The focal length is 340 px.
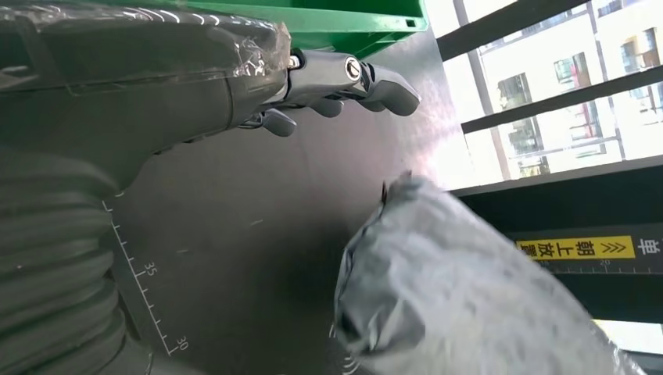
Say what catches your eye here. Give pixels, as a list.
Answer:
- parcel (462, 297)

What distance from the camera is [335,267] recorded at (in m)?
0.299
